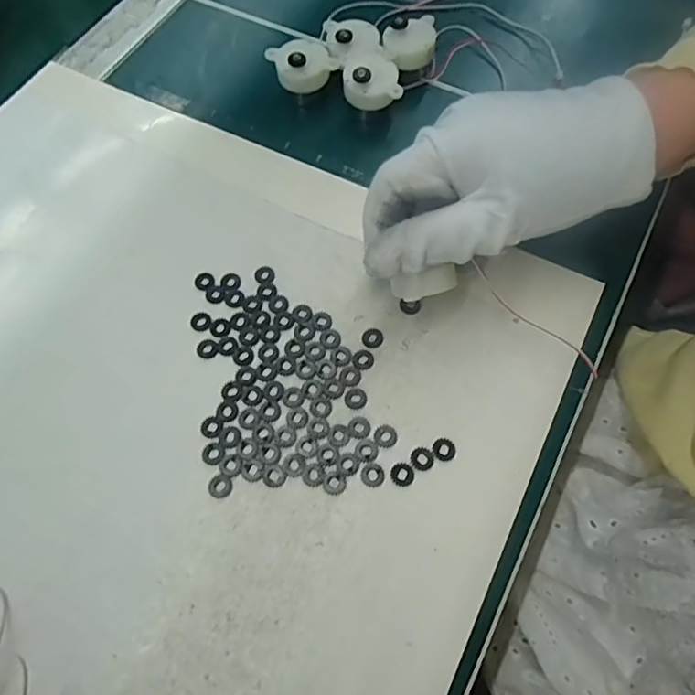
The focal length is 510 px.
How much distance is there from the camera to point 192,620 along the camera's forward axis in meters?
0.214

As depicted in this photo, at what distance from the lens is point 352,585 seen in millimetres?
215

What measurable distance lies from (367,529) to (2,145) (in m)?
0.314

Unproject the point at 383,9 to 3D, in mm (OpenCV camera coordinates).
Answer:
(24, -223, 340)

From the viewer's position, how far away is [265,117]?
326mm

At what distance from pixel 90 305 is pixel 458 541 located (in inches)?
8.64

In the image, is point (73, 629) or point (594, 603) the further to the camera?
point (594, 603)

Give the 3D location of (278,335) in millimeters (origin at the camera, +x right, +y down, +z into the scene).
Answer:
(-35, -6, 264)

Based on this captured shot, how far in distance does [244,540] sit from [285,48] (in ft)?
0.915

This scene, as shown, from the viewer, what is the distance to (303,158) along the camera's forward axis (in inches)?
12.27

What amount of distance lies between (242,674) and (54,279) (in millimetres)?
220

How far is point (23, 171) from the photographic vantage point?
0.310 m

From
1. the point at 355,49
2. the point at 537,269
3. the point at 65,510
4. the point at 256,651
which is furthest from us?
the point at 355,49

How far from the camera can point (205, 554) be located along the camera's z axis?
224mm

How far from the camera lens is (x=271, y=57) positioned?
12.28 inches

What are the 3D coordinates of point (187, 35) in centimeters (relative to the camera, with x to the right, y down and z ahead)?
(-11.1, -21.6, 35.6)

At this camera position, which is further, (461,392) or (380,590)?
(461,392)

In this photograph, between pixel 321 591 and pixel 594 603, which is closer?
pixel 321 591

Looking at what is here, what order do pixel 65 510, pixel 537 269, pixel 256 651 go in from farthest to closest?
1. pixel 537 269
2. pixel 65 510
3. pixel 256 651

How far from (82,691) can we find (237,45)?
375mm

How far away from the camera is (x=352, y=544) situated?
0.727ft

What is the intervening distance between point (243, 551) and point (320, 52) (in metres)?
0.281

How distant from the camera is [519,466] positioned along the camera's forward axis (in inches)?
9.31
